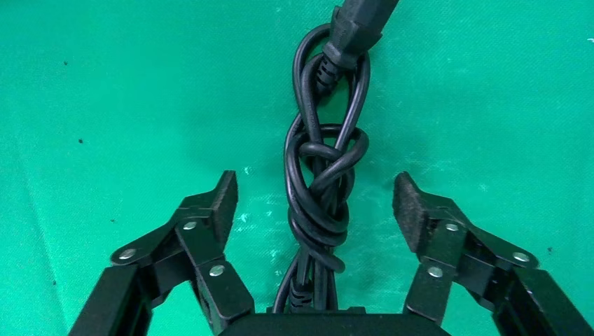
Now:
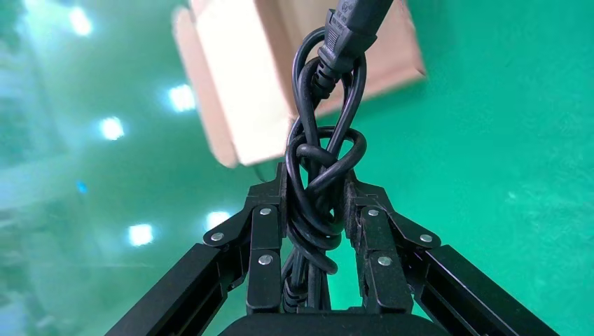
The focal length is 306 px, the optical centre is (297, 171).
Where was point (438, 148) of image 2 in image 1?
[103, 102]
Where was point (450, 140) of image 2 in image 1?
[126, 87]
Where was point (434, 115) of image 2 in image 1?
[89, 25]
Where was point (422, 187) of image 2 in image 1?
[83, 187]
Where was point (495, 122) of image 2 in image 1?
[207, 55]
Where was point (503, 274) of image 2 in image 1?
out of view
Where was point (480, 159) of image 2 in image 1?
[183, 133]
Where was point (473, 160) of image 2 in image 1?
[171, 135]
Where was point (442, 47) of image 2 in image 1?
out of view
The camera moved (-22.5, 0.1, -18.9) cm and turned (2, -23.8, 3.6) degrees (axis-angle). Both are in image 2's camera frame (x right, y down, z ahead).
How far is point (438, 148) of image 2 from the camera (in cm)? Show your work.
Same point in image 1: (103, 102)
Lens distortion: small
With the camera's turn undone = (103, 102) rotated by (-2, 23.8, -3.6) degrees = (249, 129)
Parallax in x = 249 - 438 = -189 px
Pixels from centre = 249 - 297 = -48 px
Depth = (focal length * move right - pixels from centre * move ahead) / parallax = (306 * (-22.5) - (-48) * (-18.9)) / (-189) = (-6885 - 907.2) / (-189) = -7792.2 / (-189) = 41.2 cm
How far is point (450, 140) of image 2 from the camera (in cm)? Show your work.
Same point in image 1: (126, 87)
Lens distortion: small
With the camera's turn undone = (126, 87) rotated by (-2, 23.8, -3.6) degrees = (265, 114)
Parallax in x = 265 - 450 = -185 px
Pixels from centre = 265 - 297 = -32 px
Depth = (focal length * move right - pixels from centre * move ahead) / parallax = (306 * (-22.5) - (-32) * (-18.9)) / (-185) = (-6885 - 604.8) / (-185) = -7489.8 / (-185) = 40.5 cm
